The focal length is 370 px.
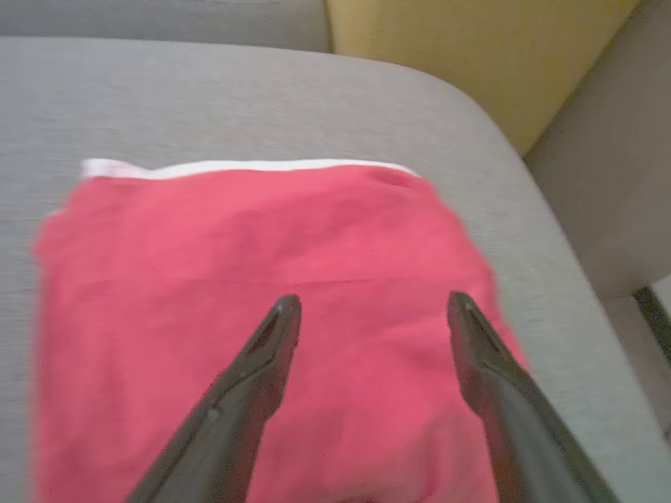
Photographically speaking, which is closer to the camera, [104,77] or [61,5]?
[104,77]

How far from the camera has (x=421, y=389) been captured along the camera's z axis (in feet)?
0.470

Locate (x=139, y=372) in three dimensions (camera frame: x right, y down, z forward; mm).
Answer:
(-71, 44, 135)

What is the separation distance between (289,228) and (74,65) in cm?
18.9

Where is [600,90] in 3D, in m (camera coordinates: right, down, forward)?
(0.333, -0.204, 0.440)

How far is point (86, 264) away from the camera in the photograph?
0.157 meters

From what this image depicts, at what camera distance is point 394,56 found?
0.398m

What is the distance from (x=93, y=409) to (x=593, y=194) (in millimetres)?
574

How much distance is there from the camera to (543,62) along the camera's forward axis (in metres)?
0.401

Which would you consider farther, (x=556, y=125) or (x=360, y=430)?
(x=556, y=125)

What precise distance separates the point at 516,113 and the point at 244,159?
0.390m

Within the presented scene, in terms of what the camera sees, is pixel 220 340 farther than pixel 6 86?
No

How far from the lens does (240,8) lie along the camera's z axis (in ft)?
1.294

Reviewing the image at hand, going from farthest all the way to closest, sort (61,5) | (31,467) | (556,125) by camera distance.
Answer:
(556,125), (61,5), (31,467)

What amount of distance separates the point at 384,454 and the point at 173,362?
0.086 m

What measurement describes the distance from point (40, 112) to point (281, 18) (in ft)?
0.942

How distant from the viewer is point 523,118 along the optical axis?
1.531ft

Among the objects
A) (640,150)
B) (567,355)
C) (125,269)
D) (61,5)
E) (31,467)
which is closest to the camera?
(31,467)

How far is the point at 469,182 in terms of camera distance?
0.819 ft

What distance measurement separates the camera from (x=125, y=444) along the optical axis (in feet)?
0.405

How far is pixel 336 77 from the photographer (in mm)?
294

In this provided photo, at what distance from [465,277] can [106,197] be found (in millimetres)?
175

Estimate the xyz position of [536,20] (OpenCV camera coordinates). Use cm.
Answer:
(20.1, -23.2, 36.0)
